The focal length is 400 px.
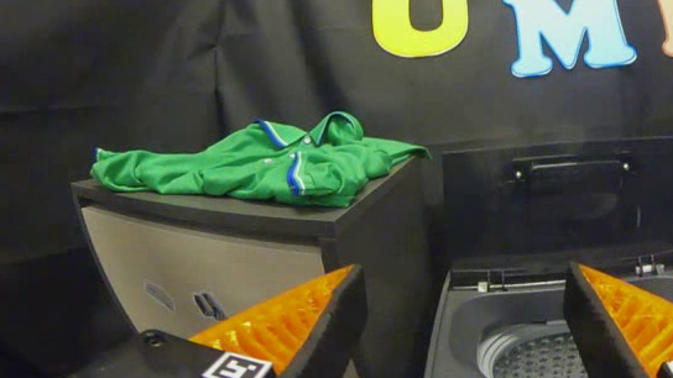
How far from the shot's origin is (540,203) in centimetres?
49.3

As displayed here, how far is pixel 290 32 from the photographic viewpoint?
1094 millimetres

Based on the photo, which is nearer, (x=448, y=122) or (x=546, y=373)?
(x=546, y=373)

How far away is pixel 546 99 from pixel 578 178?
597 millimetres

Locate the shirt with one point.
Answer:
(262,163)

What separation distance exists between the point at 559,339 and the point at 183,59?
44.49 inches

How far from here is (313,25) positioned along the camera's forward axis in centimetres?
107.1

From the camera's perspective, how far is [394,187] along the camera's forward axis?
0.44 metres

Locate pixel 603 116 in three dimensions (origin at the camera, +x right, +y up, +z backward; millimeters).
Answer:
(713, 204, -883)

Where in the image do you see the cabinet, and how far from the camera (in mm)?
[217,256], 359 mm

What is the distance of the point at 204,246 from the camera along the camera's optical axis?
361 millimetres

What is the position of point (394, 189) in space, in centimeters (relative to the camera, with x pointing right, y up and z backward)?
(6.4, -0.1, -44.3)

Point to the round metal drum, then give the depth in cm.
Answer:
(537, 357), 46.7 cm

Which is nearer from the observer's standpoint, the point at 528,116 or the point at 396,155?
the point at 396,155

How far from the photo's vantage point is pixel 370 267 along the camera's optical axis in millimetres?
365

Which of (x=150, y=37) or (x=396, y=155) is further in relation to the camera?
(x=150, y=37)

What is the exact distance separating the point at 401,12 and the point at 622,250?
3.059 ft

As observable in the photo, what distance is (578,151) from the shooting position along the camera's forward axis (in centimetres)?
44.8

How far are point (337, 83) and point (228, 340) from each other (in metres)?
1.07

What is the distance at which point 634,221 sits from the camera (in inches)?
17.57
